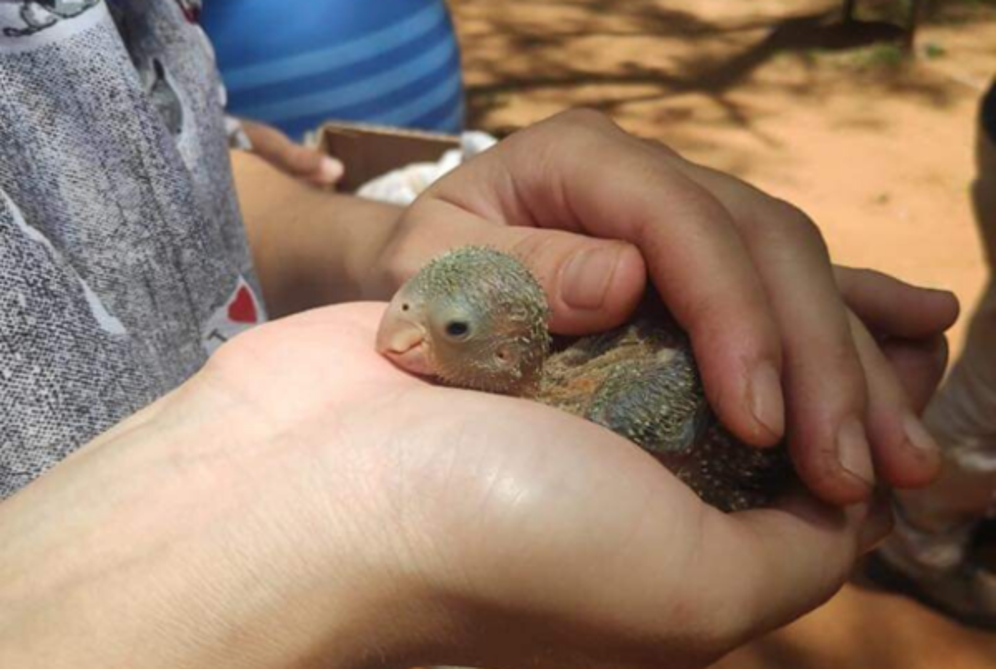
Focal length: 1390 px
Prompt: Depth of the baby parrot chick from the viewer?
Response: 14.0 inches.

